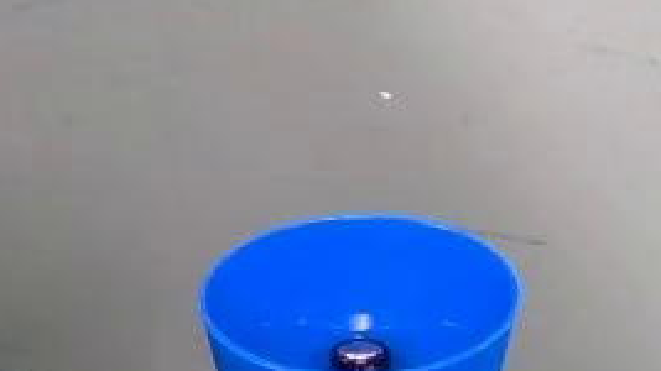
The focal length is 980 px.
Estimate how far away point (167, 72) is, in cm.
69.8
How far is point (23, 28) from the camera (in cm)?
73.9
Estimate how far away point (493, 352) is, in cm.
18.0
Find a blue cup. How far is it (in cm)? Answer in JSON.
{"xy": [419, 290], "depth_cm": 22.0}
